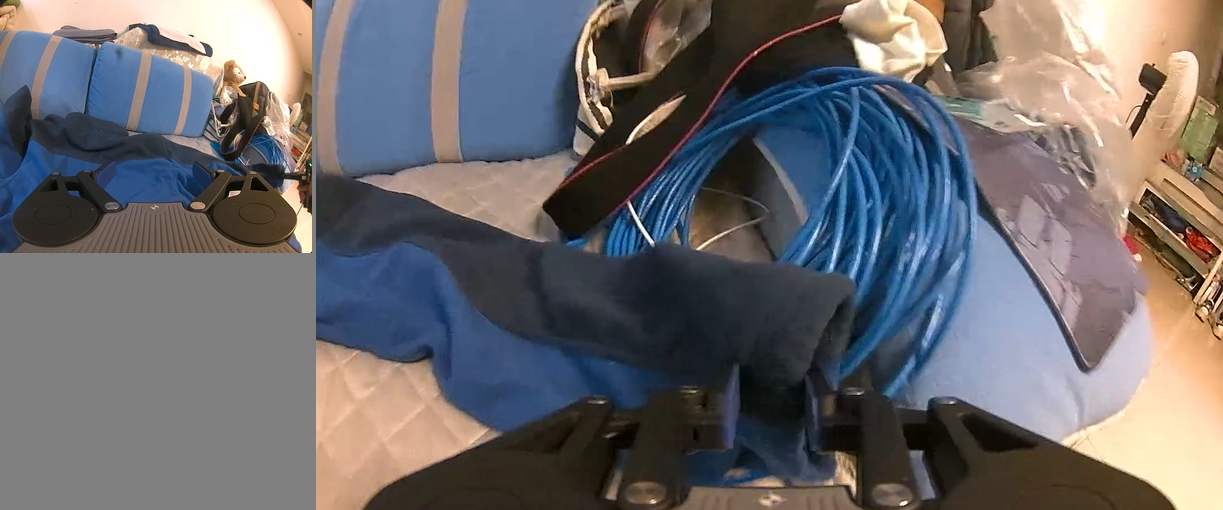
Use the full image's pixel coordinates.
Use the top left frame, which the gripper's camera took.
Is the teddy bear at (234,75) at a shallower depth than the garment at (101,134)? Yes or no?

no

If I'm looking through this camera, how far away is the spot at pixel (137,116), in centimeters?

Approximately 55.3 cm.

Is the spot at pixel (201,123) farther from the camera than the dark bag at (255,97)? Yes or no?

no

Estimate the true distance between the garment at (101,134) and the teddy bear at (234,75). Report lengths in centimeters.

Approximately 98.5 cm.

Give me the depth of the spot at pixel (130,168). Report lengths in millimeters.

366 mm.

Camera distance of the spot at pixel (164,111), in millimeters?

Its depth is about 592 mm.

